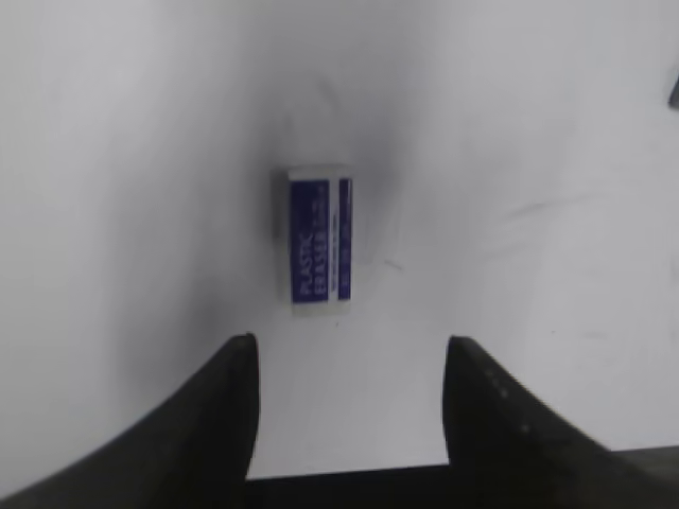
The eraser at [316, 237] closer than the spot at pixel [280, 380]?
yes

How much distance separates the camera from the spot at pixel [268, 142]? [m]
0.157m

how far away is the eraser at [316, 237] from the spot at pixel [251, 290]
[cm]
3.2cm

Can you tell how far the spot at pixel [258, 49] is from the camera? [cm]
14.5cm

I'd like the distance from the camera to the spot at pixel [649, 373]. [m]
0.225m

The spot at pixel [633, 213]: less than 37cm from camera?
yes

